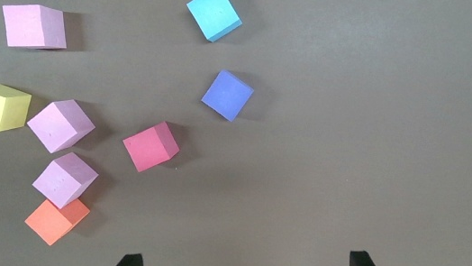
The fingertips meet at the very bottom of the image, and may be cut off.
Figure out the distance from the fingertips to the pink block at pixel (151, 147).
roughly 44.5 cm
